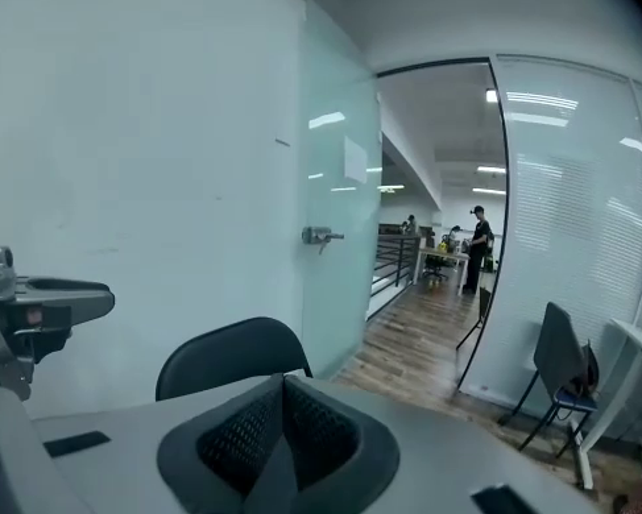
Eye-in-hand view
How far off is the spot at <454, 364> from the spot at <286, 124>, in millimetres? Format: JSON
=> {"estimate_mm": 2142}
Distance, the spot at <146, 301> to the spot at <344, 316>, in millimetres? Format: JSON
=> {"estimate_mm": 1143}
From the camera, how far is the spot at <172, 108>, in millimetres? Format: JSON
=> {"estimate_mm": 445}
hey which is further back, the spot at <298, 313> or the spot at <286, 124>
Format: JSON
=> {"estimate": "spot at <298, 313>"}
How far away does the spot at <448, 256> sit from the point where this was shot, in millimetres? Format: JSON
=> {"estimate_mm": 3697}
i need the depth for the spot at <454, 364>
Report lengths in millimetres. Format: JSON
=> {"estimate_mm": 1501}
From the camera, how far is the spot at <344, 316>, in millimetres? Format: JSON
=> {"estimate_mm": 1323}
